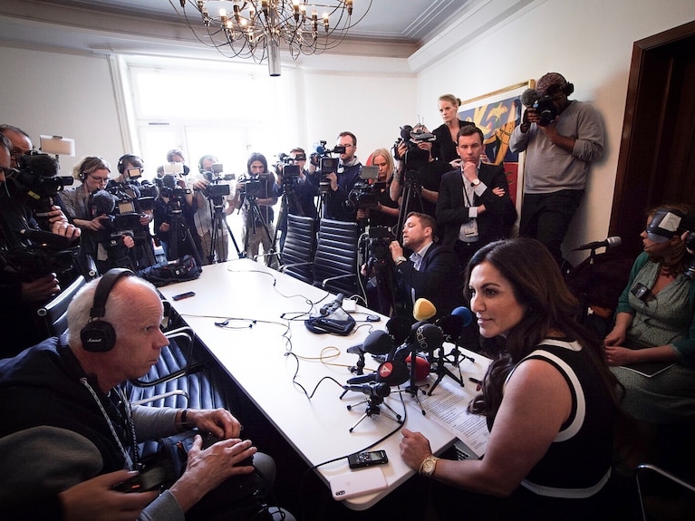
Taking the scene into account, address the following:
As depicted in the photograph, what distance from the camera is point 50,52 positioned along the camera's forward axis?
3.86 meters

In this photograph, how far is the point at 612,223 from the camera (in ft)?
8.49

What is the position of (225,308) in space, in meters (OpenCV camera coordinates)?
(-0.75, 0.29, 2.14)

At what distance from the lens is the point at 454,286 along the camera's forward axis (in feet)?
6.75

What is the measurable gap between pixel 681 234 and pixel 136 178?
3.99m

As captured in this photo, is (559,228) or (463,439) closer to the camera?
(463,439)

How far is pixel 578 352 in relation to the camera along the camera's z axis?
2.94 feet

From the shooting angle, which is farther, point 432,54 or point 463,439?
point 432,54

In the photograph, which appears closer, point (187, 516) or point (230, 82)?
point (187, 516)

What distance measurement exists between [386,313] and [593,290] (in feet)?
4.64

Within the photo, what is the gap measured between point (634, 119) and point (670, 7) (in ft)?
2.09

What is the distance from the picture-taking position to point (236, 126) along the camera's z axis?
5272 mm

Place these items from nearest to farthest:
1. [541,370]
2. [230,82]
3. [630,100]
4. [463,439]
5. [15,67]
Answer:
1. [541,370]
2. [463,439]
3. [630,100]
4. [15,67]
5. [230,82]

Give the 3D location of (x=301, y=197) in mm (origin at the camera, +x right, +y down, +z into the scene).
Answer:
(-506, -687, 3818)

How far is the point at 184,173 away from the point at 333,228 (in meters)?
1.84

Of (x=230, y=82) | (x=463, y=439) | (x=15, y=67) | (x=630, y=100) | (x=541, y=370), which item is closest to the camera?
(x=541, y=370)

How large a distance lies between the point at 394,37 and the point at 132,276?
16.7 feet

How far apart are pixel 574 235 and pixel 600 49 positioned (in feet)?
4.64

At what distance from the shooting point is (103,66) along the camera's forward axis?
13.5 feet

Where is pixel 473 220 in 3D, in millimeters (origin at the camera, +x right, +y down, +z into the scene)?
(940, -298, 2588)

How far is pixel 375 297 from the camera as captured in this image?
286 centimetres

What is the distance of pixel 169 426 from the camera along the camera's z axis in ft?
4.05

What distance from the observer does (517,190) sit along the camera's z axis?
3337 millimetres
